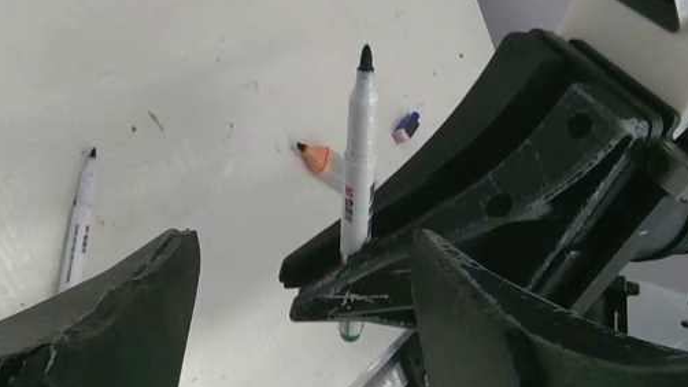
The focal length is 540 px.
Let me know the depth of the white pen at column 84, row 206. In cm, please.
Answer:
28.7 cm
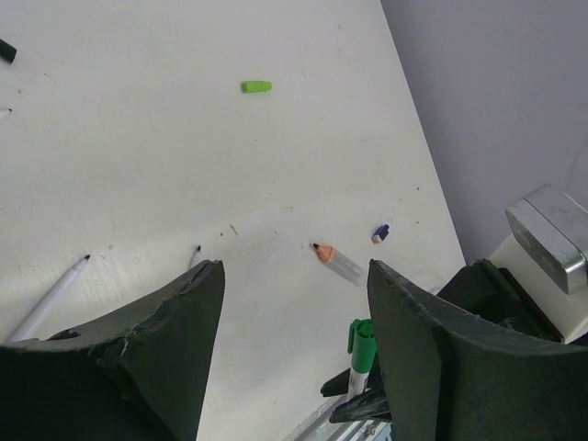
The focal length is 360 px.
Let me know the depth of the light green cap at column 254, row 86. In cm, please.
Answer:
44.1 cm
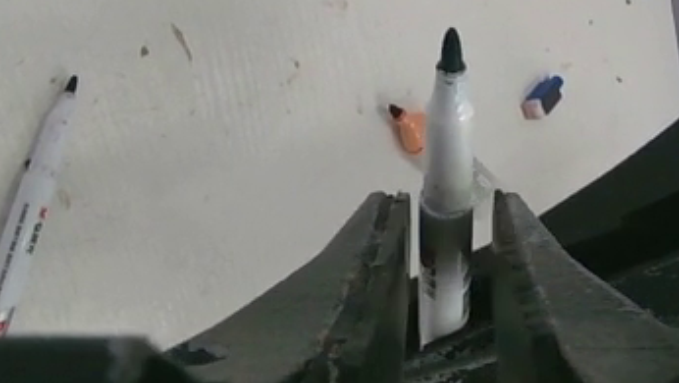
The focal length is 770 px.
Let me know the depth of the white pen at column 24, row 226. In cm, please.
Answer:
23.7 cm
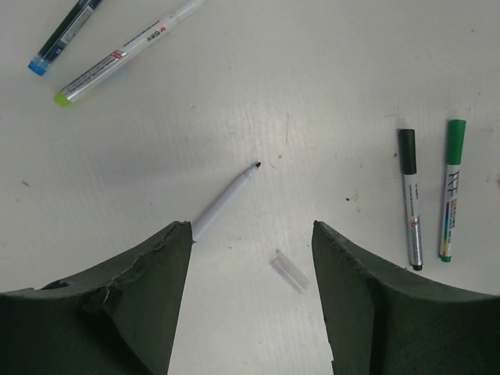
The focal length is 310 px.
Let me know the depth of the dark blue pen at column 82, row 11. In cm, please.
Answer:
20.1 cm
